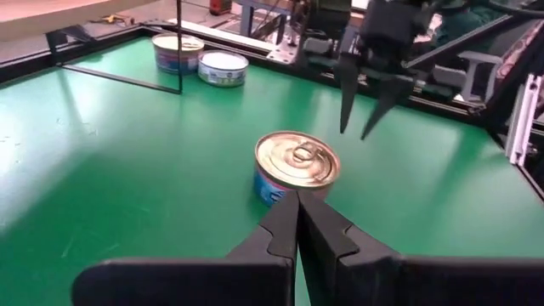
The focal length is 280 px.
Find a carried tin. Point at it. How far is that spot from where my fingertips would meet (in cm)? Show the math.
Where the fingertips would meet: at (299, 203), depth ≈ 11.0 cm
Carried tin: at (297, 162), depth ≈ 25.9 cm
Forward = object depth − fingertip depth = 25.9 − 11.0 = 14.9 cm
Right of the fingertips ≈ 1.2 cm
Down from the fingertips ≈ -1.2 cm
Total distance = √(forward² + right² + down²) = √(14.9² + 1.2² + (-1.2)²) = 15.0 cm
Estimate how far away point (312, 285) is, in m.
0.081
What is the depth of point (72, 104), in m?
0.349
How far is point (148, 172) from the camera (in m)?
0.280
